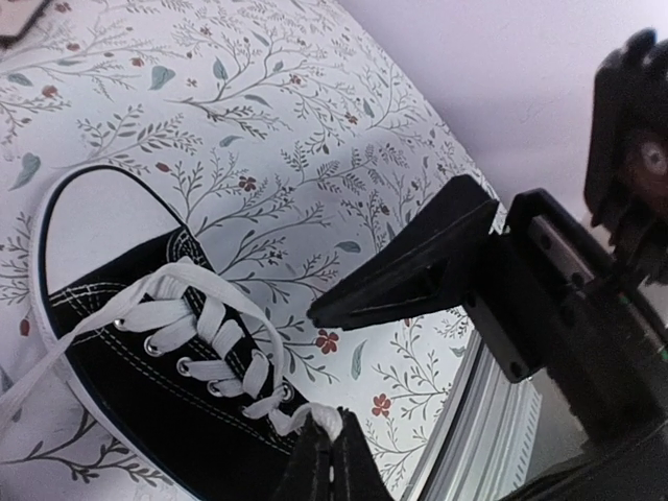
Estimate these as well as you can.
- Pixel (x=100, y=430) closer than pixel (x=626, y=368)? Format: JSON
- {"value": false}
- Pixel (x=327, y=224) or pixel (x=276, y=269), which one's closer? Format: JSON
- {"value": "pixel (x=276, y=269)"}
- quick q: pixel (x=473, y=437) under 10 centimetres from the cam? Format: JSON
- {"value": false}
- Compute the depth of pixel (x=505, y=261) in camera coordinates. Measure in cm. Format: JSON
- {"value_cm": 13.7}
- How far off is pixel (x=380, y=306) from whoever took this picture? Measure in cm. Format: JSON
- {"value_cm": 13.9}
